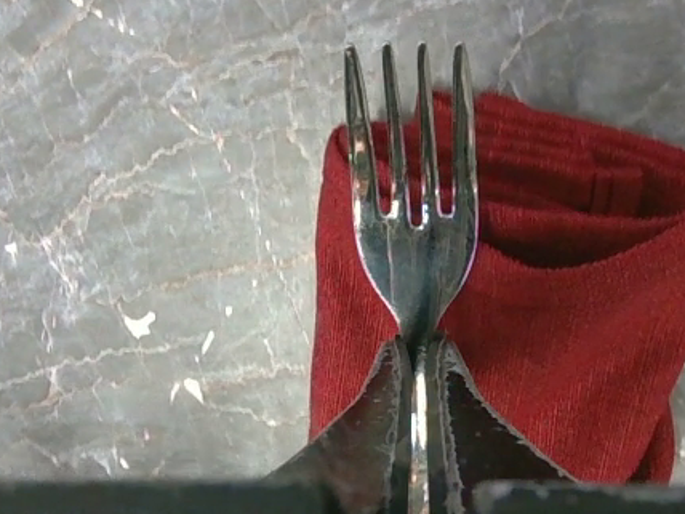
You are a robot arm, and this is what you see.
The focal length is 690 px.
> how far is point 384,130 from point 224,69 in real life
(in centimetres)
4.8 cm
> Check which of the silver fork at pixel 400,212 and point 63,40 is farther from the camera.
point 63,40
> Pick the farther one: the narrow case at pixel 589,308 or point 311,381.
point 311,381
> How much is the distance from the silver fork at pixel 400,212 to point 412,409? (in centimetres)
4.8 cm
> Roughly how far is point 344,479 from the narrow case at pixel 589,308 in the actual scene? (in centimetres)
9.4 cm
